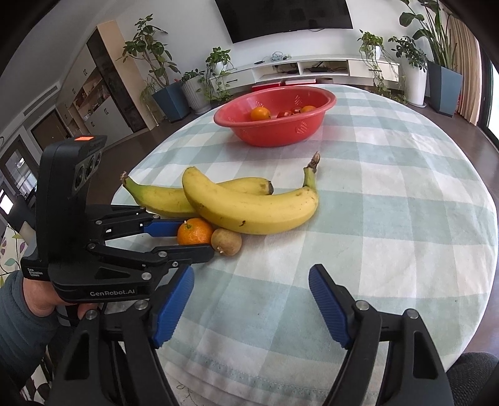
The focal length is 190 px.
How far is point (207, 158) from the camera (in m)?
0.305
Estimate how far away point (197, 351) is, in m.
0.118
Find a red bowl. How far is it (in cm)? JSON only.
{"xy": [288, 130], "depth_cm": 22.4}
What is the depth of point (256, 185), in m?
0.177
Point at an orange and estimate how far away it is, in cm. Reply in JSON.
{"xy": [195, 230], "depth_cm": 17.1}
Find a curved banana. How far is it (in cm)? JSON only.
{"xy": [233, 210], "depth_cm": 15.1}
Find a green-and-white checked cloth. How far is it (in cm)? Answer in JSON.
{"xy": [402, 227], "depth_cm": 13.6}
